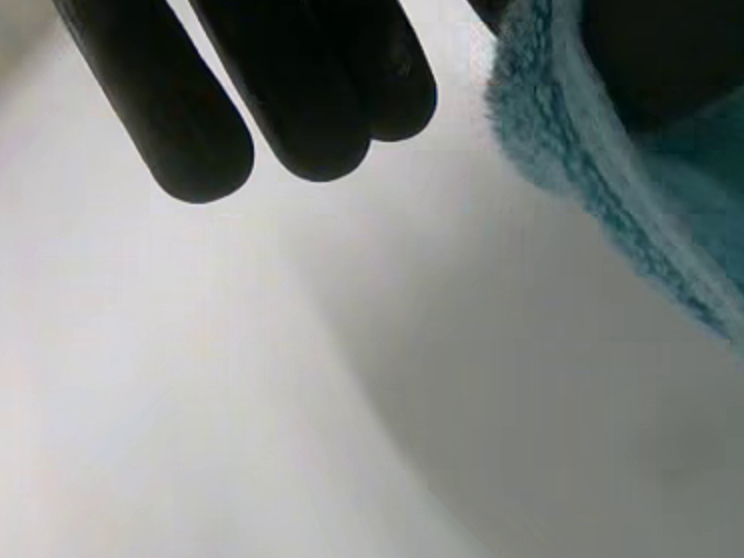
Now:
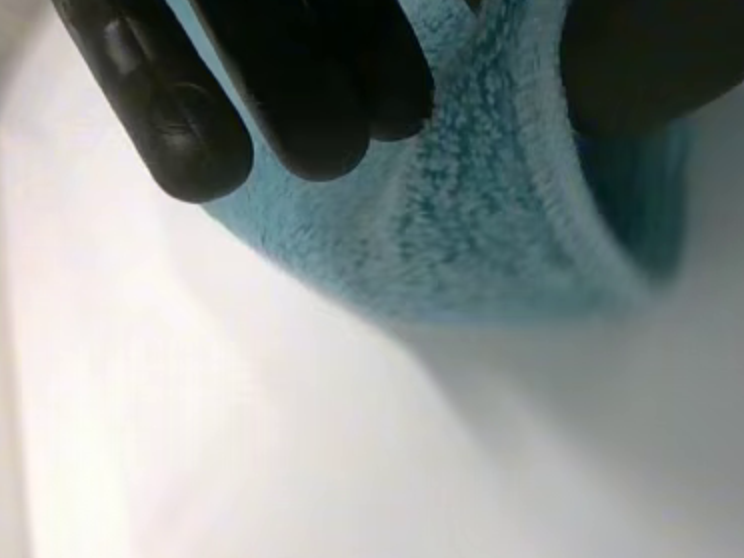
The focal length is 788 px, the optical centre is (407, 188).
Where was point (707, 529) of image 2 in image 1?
out of view
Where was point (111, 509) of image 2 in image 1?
out of view
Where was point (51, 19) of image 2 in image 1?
[36, 63]
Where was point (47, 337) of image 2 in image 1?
out of view
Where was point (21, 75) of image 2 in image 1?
out of view
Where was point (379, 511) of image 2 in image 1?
out of view
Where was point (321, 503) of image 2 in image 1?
out of view
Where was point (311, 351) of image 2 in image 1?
out of view
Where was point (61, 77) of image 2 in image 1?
[43, 137]
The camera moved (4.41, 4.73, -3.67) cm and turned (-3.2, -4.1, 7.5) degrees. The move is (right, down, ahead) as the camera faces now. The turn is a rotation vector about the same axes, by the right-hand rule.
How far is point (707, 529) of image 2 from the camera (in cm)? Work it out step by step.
Same point in image 1: out of view, so can't triangulate
Depth by eye ≈ 14.5 cm
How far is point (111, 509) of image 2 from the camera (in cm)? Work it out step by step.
Same point in image 1: out of view, so can't triangulate
Depth by eye ≈ 29.5 cm
